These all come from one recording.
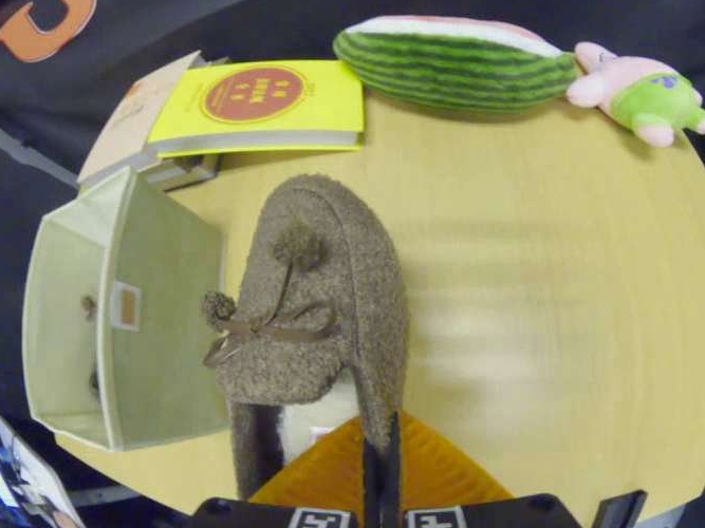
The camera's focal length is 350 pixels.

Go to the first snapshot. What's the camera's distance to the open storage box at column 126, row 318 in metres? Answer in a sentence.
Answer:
The depth is 0.239 m.
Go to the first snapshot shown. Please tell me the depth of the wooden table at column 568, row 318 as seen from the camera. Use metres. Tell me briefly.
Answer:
Somewhere near 0.294 m.
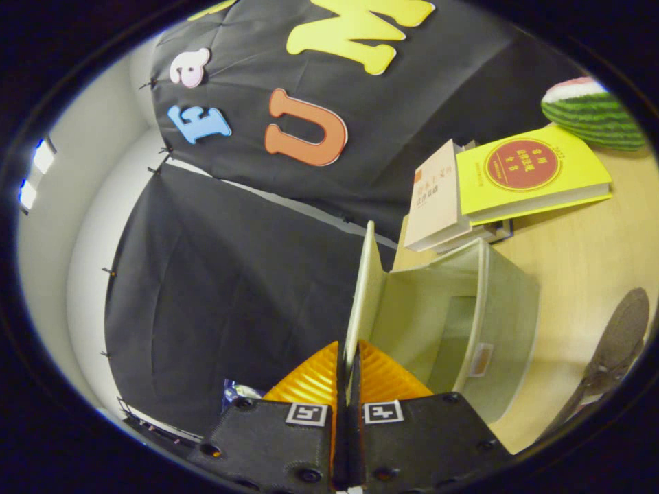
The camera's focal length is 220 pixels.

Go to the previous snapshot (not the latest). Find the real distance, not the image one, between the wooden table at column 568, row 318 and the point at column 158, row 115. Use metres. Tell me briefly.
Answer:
Around 0.579 m.
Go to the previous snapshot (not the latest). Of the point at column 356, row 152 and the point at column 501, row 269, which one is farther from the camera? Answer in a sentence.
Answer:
The point at column 356, row 152 is deeper.
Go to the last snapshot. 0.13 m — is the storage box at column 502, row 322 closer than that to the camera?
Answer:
No.
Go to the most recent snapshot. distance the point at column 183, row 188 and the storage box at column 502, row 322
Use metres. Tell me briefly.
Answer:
Looks like 1.443 m.
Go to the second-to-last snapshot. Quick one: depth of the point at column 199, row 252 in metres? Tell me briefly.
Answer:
0.370 m.
